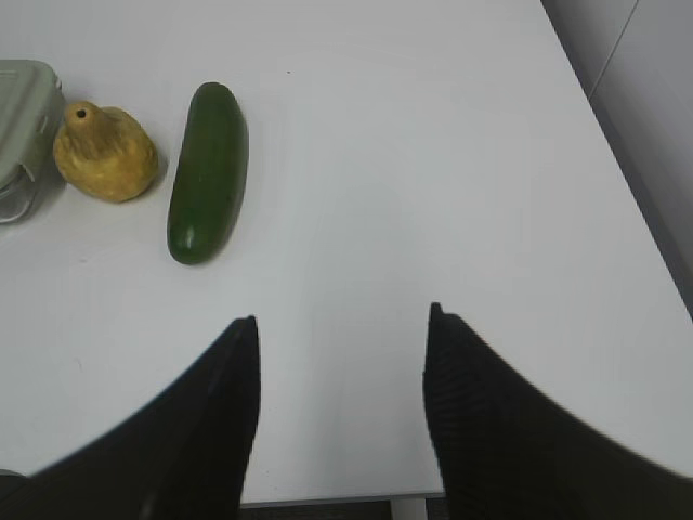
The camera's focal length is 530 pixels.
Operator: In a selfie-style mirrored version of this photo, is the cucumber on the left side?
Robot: No.
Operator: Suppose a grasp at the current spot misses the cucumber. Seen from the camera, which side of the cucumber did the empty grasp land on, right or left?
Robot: Right.
